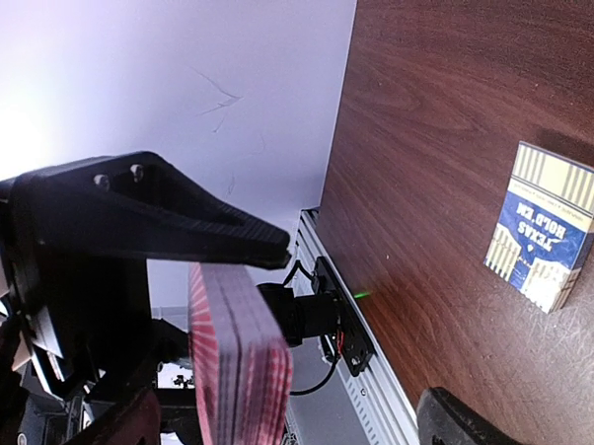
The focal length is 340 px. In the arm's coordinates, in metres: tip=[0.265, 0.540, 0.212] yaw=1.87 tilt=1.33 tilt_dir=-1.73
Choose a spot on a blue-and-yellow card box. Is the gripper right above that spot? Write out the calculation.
Blue-and-yellow card box: pixel (540, 246)
Where the gripper would land: (288, 413)
Offset right in the picture ≈ -0.029 m (measured in the arm's xy plane; from this camera angle, the point appears right of the landing spot)
Offset up in the picture ≈ 0.046 m
Picture right, in the arm's axes = (cos(yaw), sin(yaw)) = (cos(1.87), sin(1.87)) = (-0.295, 0.956)
Picture up, in the arm's axes = (-sin(yaw), cos(yaw)) = (-0.956, -0.295)
Move = offset right × picture right + offset up × picture up = -0.029 × (-0.295, 0.956) + 0.046 × (-0.956, -0.295) = (-0.035, -0.041) m
Goal = tip + move = (0.265, 0.540) + (-0.035, -0.041) = (0.230, 0.499) m
Length of the move = √((-0.035)² + (-0.041)²) = 0.054 m
Lined up (within 0.02 m)? 0.054 ≥ 0.02, so no
